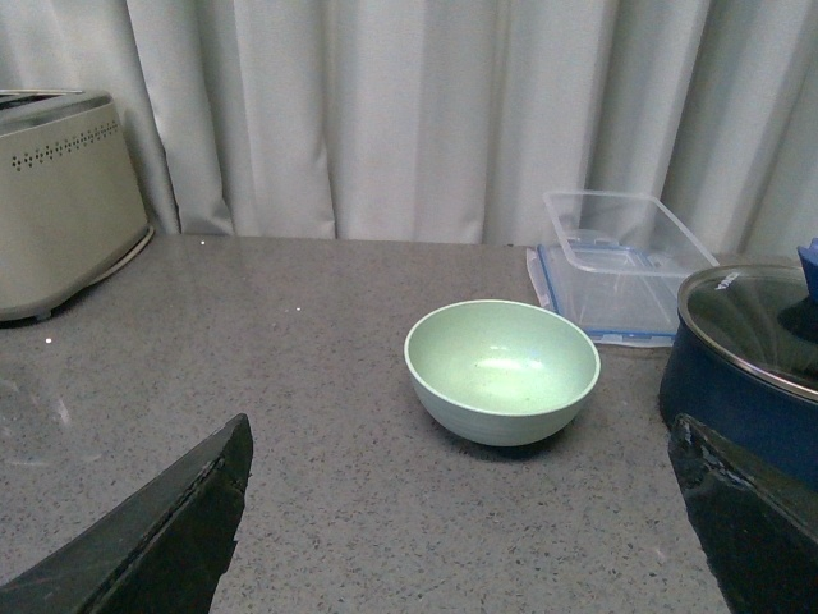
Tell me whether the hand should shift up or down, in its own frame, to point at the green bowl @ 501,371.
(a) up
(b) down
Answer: (b)
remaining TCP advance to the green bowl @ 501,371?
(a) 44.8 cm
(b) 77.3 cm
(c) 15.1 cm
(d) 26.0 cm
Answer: (d)
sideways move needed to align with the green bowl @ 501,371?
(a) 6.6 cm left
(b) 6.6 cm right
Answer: (b)
